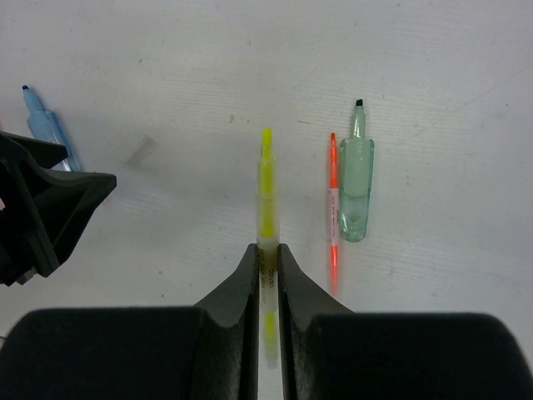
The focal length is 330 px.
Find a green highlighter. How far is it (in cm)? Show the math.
Position in the image: (356, 147)
Edges: (357, 101), (357, 241)
Span in the image = 241 - 101 = 140 px
Real span ~ 11.3 cm
Distance from the camera = focal length * real span / span in the image = 330 * 11.3 / 140 = 26.6 cm
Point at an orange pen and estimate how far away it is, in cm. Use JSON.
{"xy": [334, 216], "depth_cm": 27.6}
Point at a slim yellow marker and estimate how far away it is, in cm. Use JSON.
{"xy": [269, 220], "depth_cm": 13.0}
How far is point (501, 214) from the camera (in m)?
0.26
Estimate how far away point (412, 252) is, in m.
0.27
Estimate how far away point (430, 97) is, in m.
0.26
